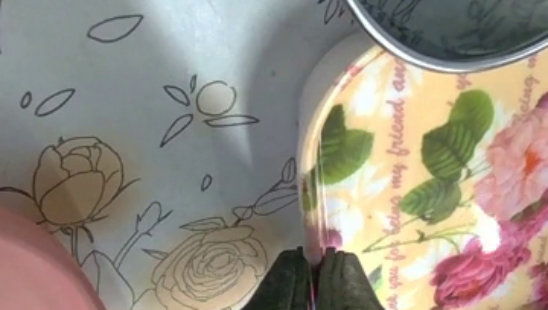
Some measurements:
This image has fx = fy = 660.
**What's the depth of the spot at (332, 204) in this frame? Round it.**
15 cm

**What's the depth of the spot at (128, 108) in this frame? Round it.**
12 cm

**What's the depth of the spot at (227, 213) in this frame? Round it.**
14 cm

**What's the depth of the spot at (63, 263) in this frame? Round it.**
12 cm

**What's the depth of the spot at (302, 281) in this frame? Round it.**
12 cm

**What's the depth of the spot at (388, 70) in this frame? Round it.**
13 cm

